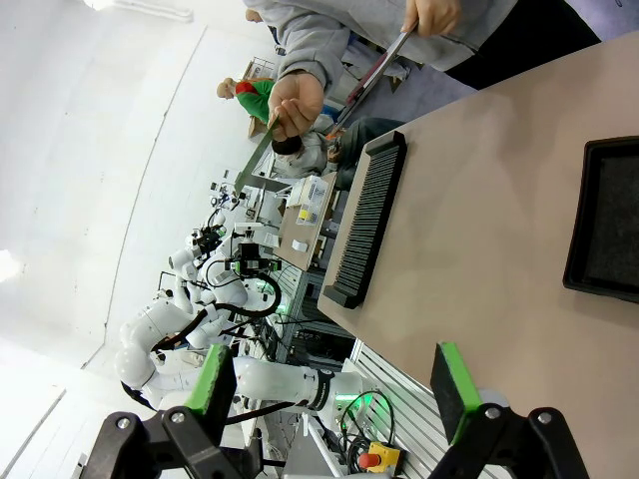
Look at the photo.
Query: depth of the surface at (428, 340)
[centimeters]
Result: Roughly 61.8 centimeters from the viewpoint.
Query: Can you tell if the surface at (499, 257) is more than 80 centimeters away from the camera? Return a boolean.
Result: false
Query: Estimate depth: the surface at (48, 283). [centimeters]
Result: Roughly 429.0 centimeters from the viewpoint.
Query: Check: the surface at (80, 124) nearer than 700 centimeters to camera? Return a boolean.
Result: true
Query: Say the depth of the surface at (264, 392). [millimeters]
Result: Somewhere near 924 millimeters.
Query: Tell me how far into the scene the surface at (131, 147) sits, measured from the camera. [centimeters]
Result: 462.5 centimeters, roughly.
